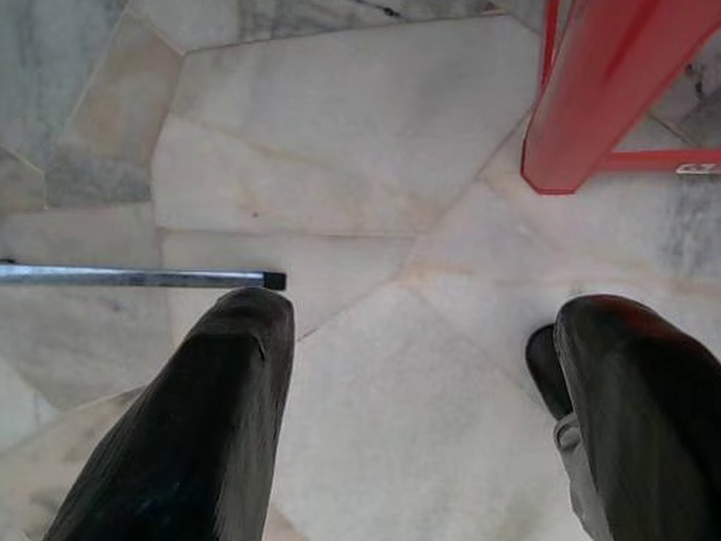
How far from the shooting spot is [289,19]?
726mm

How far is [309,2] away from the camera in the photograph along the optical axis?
2.360ft

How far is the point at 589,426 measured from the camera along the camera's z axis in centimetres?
8.8

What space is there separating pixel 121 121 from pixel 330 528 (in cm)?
58.8

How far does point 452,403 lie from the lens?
661 millimetres

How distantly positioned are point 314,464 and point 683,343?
0.68 meters

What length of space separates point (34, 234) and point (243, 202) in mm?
319

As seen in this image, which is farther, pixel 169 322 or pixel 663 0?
pixel 169 322

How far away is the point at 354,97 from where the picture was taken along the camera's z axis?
0.70 m

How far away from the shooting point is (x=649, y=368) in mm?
71

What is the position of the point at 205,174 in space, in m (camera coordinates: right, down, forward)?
(-0.196, -0.122, 0.752)

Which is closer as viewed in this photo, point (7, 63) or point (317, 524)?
point (317, 524)

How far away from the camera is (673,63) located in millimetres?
314

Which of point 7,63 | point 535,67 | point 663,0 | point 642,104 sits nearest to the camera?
point 663,0

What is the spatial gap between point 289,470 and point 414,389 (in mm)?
188

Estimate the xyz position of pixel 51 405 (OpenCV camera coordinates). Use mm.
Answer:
(-420, 184, 811)

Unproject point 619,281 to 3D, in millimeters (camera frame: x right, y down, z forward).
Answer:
(283, 12, 619)

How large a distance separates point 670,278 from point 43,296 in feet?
2.61

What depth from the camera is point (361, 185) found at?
696 mm

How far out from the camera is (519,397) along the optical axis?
25.27 inches

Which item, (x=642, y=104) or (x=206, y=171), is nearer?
(x=642, y=104)

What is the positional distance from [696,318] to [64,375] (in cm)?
79.1

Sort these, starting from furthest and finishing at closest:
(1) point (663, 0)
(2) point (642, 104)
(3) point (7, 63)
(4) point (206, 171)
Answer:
(3) point (7, 63)
(4) point (206, 171)
(2) point (642, 104)
(1) point (663, 0)
